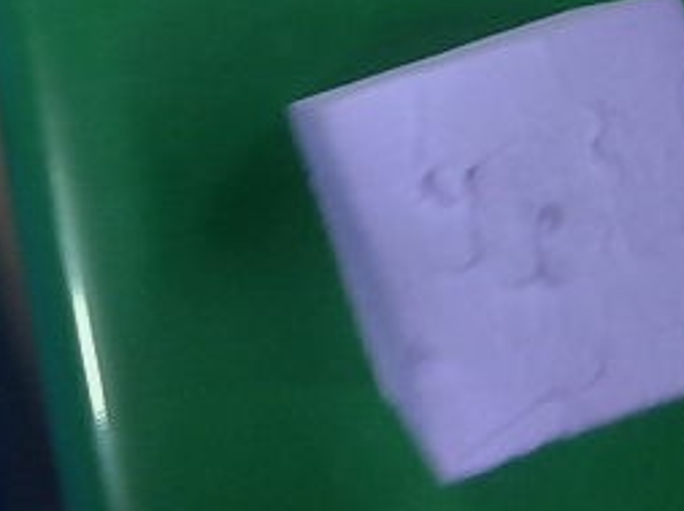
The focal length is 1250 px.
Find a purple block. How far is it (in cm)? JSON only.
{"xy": [544, 225], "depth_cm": 20.6}
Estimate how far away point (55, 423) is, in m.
0.250
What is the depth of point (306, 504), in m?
0.245
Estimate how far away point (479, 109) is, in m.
0.207
